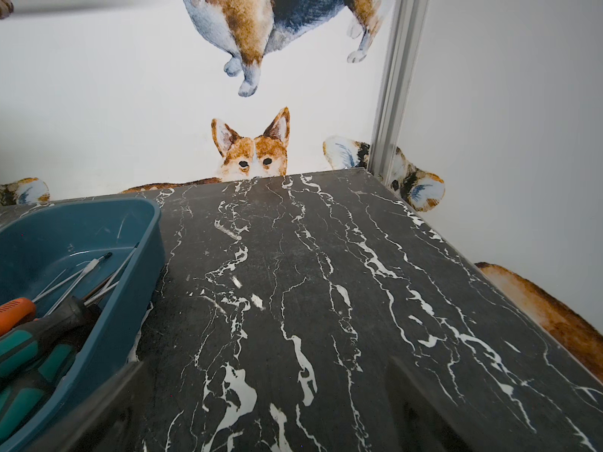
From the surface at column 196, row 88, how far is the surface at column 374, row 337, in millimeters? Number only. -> 433
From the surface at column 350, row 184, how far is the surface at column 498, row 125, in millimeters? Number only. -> 196
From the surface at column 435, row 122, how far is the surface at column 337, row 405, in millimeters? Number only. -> 395
